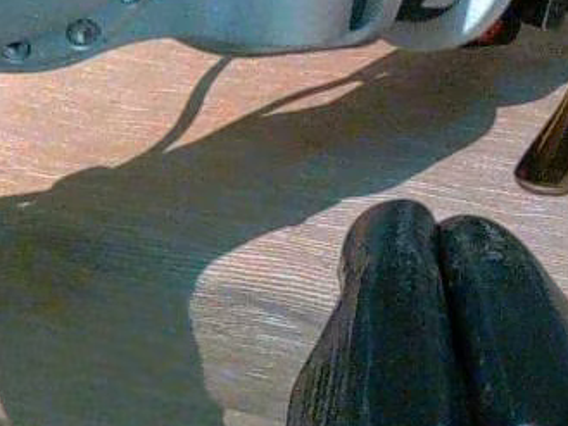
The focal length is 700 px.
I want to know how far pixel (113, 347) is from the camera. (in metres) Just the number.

0.227

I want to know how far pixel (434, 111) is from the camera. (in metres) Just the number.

0.223

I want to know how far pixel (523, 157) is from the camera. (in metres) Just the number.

0.193

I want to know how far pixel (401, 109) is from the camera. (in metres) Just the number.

0.228

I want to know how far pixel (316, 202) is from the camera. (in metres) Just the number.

0.198

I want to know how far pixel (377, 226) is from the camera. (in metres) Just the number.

0.092

